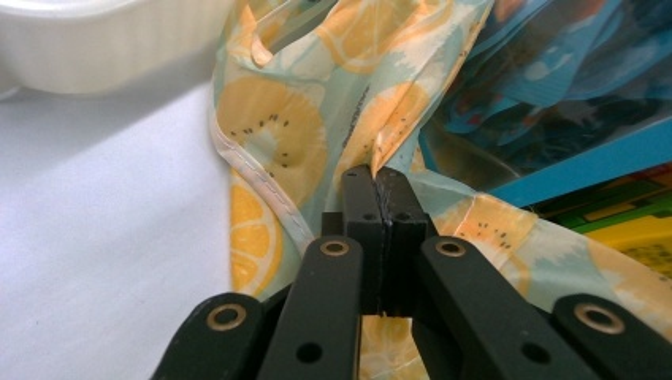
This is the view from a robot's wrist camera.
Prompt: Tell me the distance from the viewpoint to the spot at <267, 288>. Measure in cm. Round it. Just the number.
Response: 10

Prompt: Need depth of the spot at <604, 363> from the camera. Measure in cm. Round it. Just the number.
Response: 5

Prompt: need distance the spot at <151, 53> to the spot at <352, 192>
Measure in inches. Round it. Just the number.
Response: 3

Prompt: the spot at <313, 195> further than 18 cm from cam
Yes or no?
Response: No

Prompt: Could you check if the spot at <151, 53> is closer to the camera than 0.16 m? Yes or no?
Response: Yes

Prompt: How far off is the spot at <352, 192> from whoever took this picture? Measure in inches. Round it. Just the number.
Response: 3

